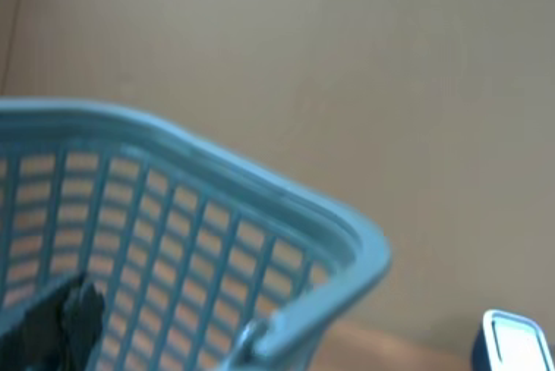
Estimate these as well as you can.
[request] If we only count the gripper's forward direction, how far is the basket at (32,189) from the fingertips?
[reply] 0.240 m
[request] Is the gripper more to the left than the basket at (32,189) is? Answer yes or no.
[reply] No
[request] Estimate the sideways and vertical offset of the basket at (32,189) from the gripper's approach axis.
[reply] Left by 0.240 m / down by 0.137 m
